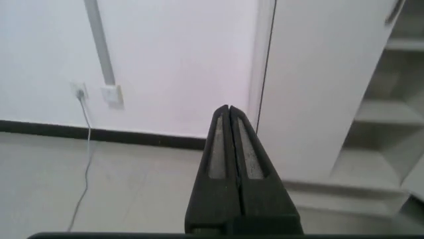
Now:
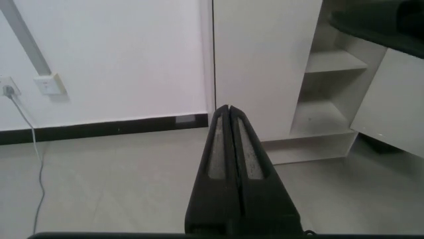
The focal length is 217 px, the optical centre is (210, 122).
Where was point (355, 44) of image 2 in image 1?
[417, 95]
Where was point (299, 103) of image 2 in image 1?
[345, 148]
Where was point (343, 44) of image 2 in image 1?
[402, 94]
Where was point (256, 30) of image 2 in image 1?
[309, 73]
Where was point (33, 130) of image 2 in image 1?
[90, 129]
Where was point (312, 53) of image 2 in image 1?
[365, 99]
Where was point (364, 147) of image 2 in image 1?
[418, 211]
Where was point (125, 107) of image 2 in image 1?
[170, 123]
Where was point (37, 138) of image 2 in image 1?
[91, 137]
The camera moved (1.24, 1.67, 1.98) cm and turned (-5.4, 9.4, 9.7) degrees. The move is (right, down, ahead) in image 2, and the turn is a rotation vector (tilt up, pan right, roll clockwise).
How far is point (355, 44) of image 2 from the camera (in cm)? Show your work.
In image 1: (417, 95)
Lens distortion: small
With the camera's turn undone = (417, 95) rotated by (5.4, -9.4, -9.7) degrees = (353, 50)
Shift in y = 50 − 44 = 6 px, too small to triangulate
Depth ≈ 57.7 cm
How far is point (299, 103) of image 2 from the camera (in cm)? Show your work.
In image 1: (345, 148)
Lens distortion: small
With the camera's turn undone = (345, 148) rotated by (5.4, -9.4, -9.7) degrees = (300, 108)
Shift in y = 108 − 103 = 5 px, too small to triangulate
Depth ≈ 70.6 cm
